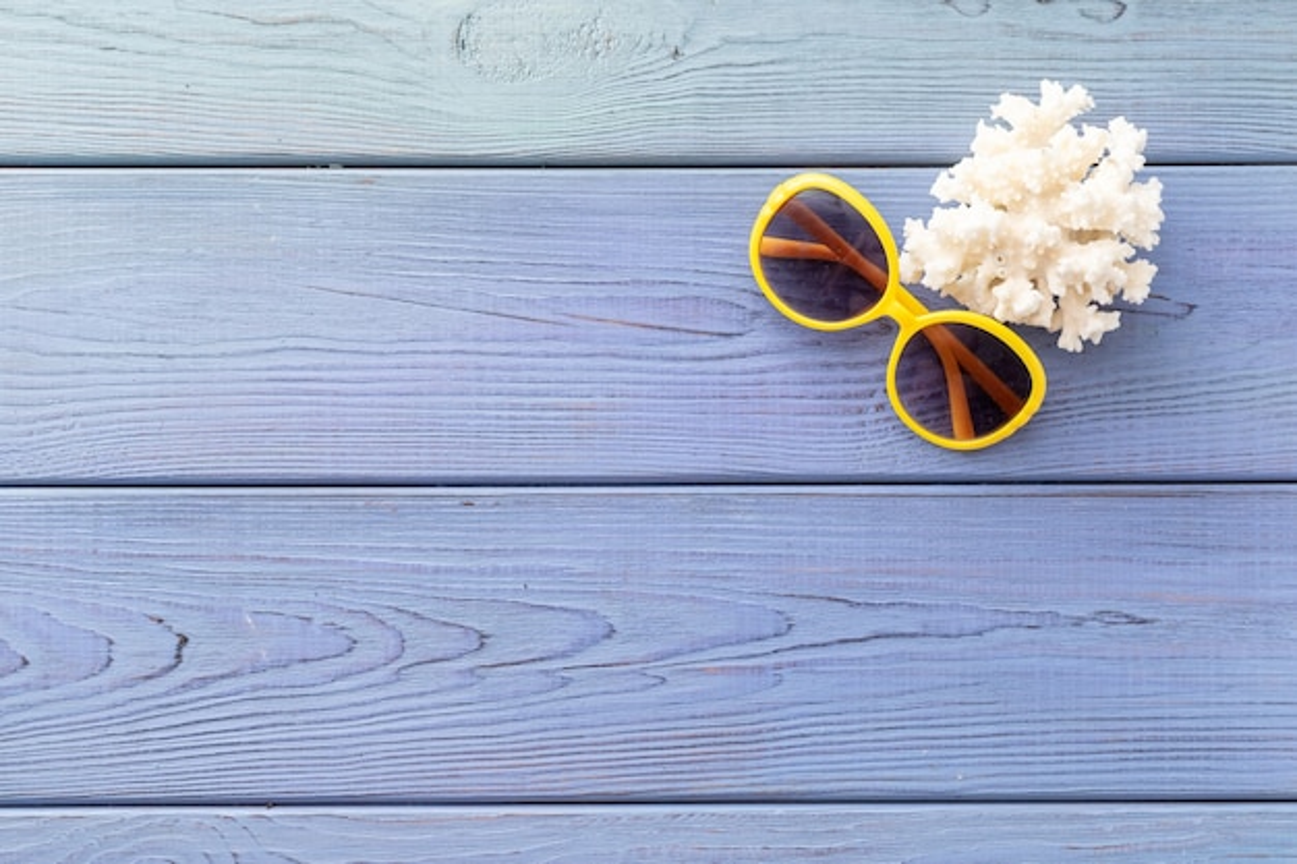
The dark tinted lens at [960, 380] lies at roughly 0.754 meters from the camera.
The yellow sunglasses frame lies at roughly 0.749 meters from the camera.
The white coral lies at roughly 0.721 meters from the camera.
